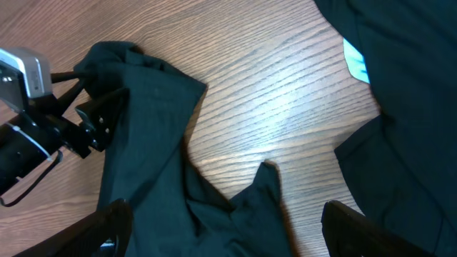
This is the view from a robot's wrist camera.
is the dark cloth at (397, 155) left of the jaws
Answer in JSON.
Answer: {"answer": false}
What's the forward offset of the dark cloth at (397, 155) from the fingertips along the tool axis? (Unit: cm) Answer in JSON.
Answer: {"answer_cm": 14.2}
